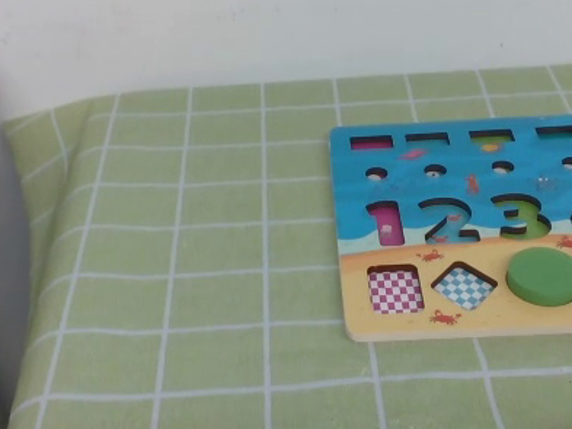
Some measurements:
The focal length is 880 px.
**how far away is the spot at 48,285 from the spot at 296,357
[cm]**
13.9 centimeters.

**In this picture, how far from the camera is the spot at 125,211? [cm]**
49.8 centimeters.

**Checking: how far is the spot at 403,130 from the spot at 502,298? [cm]**
16.5 centimeters.

**From the viewpoint of this shot, is the spot at 296,357 under 81 centimeters away? (Y/N)**
Y.

**Is the separation between the spot at 403,130 and the camera under 73 centimeters? (Y/N)**
Y.

**Checking: how far is the spot at 105,346 from the spot at 125,211? [cm]**
10.8 centimeters.

